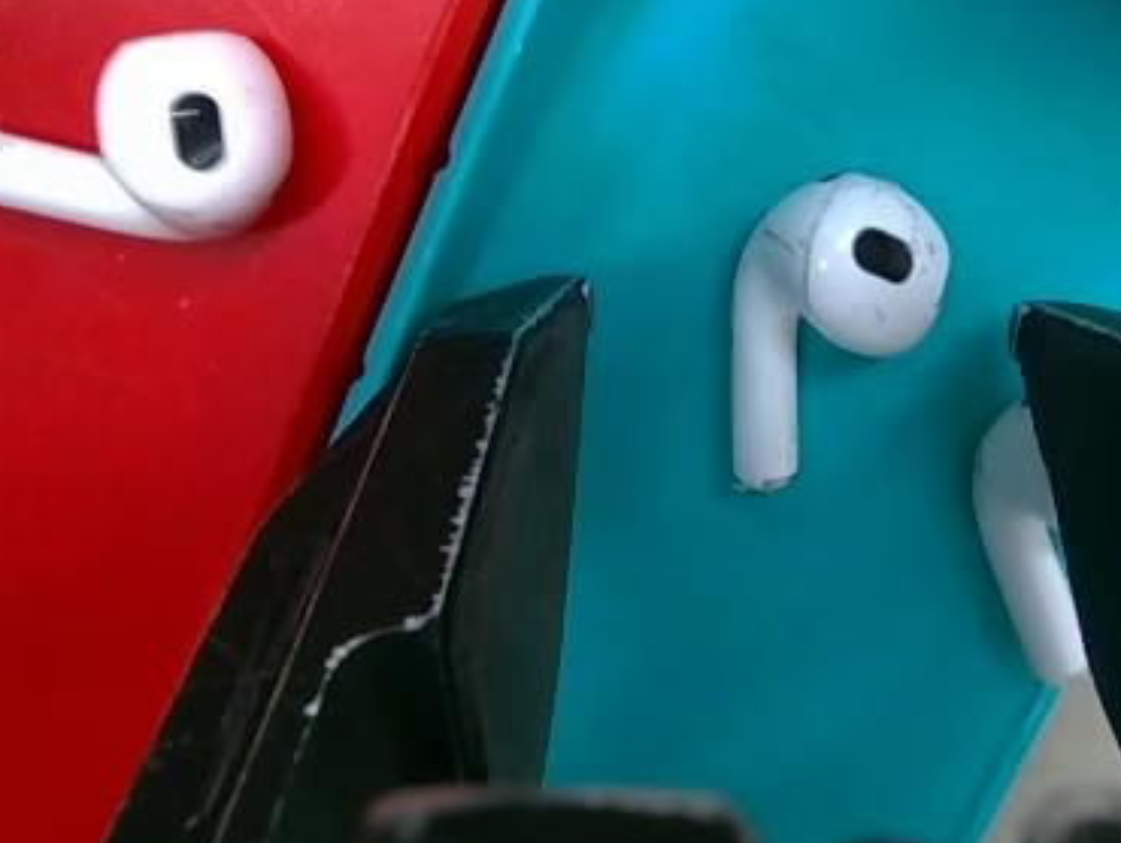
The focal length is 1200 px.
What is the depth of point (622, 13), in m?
0.107
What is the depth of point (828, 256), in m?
0.101
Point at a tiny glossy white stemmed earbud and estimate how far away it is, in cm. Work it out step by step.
Position in the image: (195, 119)
Endpoints: (113, 53), (113, 231)
Apparent size = 231 - 53 = 178 px
Physical size ≈ 1.6 cm
Distance = focal length × physical size / apparent size = 1200 × 1.6 / 178 = 10.8 cm
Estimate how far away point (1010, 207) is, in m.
0.113
